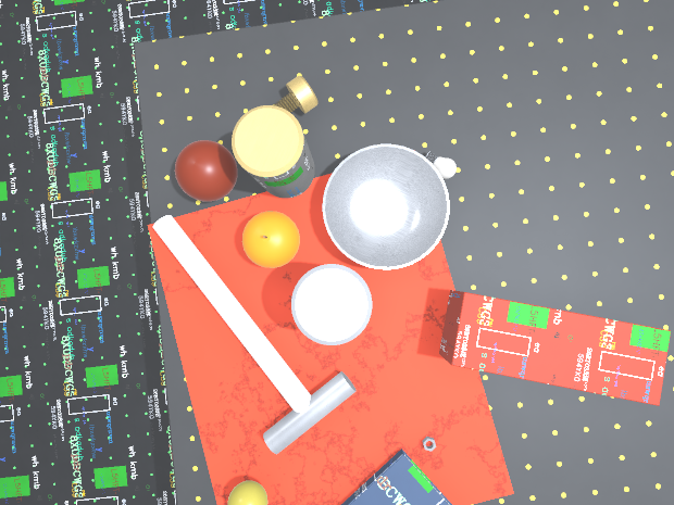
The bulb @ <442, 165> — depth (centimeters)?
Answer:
50.1 centimeters
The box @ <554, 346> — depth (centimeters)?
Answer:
44.0 centimeters
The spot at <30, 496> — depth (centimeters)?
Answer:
112.3 centimeters
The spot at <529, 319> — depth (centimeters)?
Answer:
44.3 centimeters
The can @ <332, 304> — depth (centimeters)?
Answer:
40.9 centimeters
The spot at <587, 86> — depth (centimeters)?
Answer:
52.1 centimeters
